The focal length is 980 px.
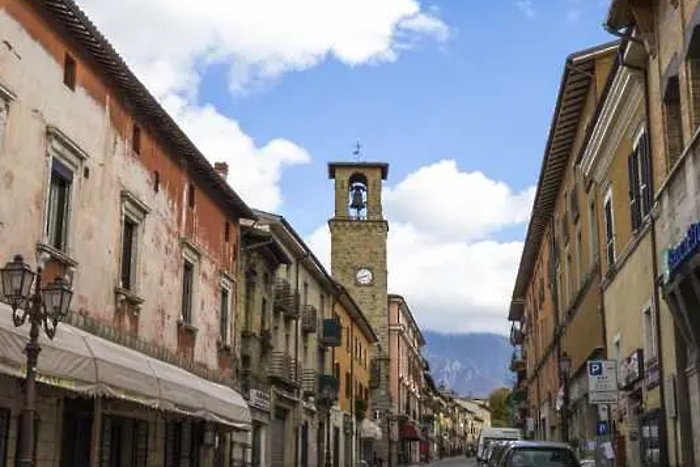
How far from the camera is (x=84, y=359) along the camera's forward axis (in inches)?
682

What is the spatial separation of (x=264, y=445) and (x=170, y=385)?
1558 centimetres

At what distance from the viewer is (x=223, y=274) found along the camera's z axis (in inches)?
1221

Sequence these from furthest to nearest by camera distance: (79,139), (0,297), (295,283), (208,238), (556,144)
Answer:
1. (295,283)
2. (556,144)
3. (208,238)
4. (79,139)
5. (0,297)

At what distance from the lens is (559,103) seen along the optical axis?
31994mm

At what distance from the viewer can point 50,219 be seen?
19006mm

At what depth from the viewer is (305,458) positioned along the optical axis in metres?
45.0

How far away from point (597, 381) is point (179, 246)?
12439 mm

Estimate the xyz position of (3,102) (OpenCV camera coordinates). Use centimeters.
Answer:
(-586, -221, 1674)

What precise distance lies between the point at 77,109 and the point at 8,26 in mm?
3135

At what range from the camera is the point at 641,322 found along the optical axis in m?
22.4

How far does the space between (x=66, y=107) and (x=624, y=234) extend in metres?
13.9

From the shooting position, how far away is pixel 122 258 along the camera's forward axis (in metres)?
22.9

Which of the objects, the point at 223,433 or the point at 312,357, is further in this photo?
the point at 312,357

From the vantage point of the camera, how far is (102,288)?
21.2m

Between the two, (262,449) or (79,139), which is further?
(262,449)

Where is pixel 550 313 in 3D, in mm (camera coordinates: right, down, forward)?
(9383, 3741, 45433)

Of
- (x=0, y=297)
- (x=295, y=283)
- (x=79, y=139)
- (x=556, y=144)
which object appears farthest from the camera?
(x=295, y=283)

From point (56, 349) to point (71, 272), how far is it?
3.60 m

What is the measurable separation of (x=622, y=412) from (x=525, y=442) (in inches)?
366

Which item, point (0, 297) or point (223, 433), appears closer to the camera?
point (0, 297)

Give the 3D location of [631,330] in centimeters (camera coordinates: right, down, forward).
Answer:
(695, 239, 2389)

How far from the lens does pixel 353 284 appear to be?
75.1 m
